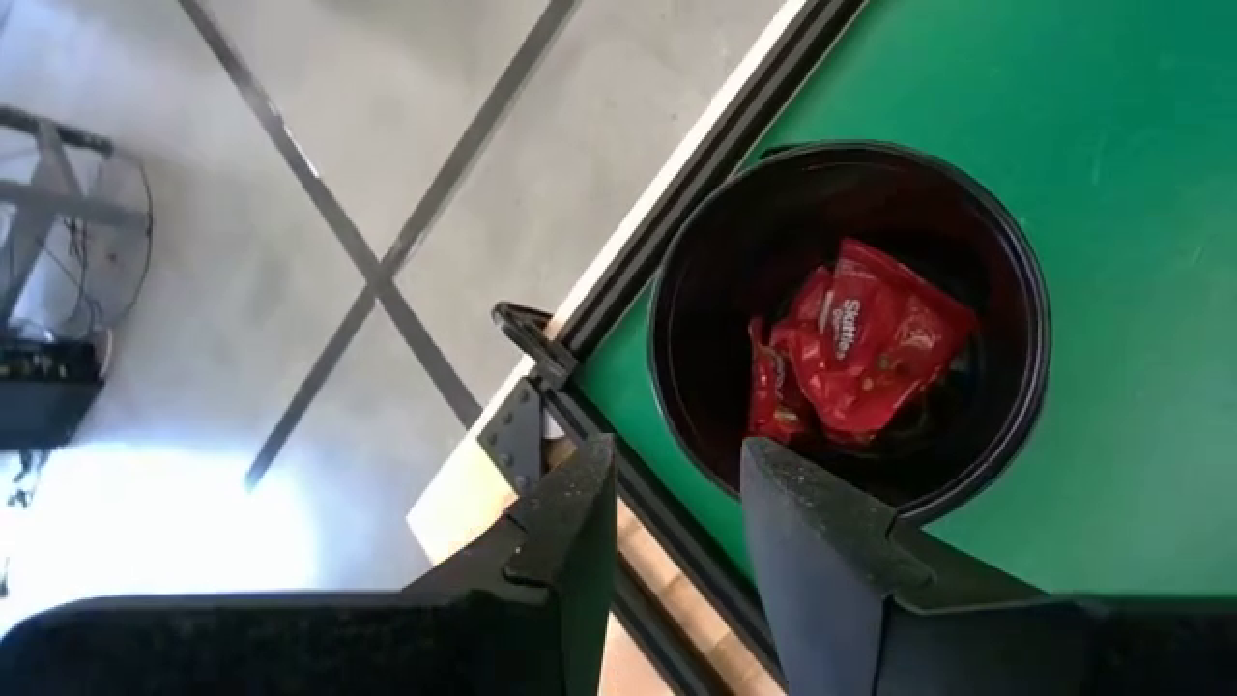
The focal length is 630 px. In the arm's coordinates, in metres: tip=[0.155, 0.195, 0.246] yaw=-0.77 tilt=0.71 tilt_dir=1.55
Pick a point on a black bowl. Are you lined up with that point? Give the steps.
Black bowl: at (870, 192)
Going straight down, the gripper lands at: (884, 455)
Error right in the picture ~ 0.010 m (measured in the arm's xy plane; from this camera angle, the point appears left of the landing spot)
Error up in the picture ~ 0.110 m
Picture right, in the arm's axes = (cos(yaw), sin(yaw)) = (cos(-0.77), sin(-0.77)) = (0.718, -0.696)
Picture up, in the arm's axes = (-sin(yaw), cos(yaw)) = (0.696, 0.718)
Move = error right * picture right + error up * picture up = 0.010 * (0.718, -0.696) + 0.110 * (0.696, 0.718) = (0.084, 0.072) m
Target = tip + move = (0.155, 0.195) + (0.084, 0.072) = (0.239, 0.267) m
Length of the move = sqrt(0.084**2 + 0.072**2) = 0.111 m
Lined up (within 0.02 m)? 0.111 >= 0.02, so no
